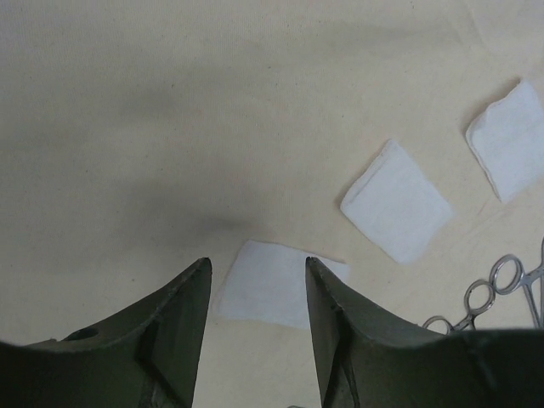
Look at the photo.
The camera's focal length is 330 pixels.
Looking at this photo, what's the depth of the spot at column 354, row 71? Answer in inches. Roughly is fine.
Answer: Depth: 6 inches.
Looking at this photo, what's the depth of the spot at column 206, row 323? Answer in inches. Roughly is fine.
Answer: Depth: 7 inches.
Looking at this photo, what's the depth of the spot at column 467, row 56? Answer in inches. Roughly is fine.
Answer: Depth: 7 inches.
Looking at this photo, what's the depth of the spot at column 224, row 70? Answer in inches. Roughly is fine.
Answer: Depth: 6 inches.
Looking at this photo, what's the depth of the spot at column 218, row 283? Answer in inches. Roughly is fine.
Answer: Depth: 7 inches.
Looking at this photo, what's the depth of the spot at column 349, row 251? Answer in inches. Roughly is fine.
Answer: Depth: 8 inches.
